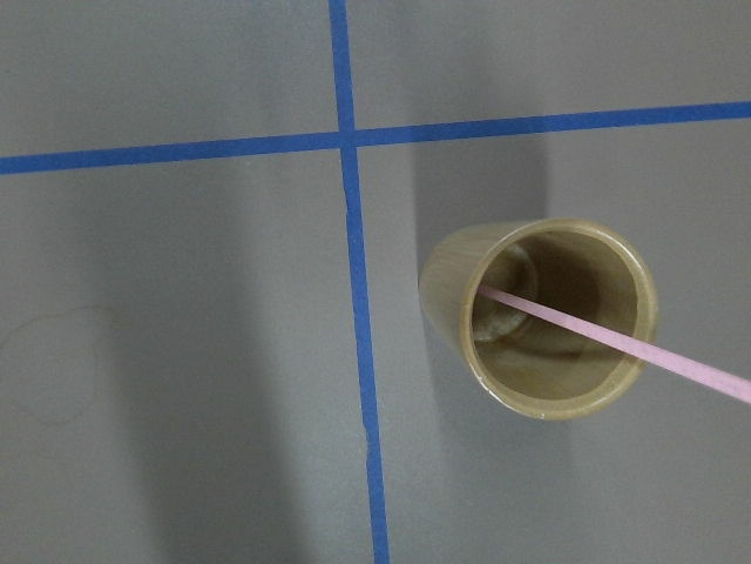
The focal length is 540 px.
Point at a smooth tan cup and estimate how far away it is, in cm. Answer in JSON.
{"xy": [451, 295], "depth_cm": 23.6}
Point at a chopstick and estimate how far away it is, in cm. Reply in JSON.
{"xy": [609, 342], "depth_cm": 22.1}
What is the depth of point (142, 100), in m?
0.320
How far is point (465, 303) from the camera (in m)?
0.213
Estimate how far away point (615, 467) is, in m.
0.360
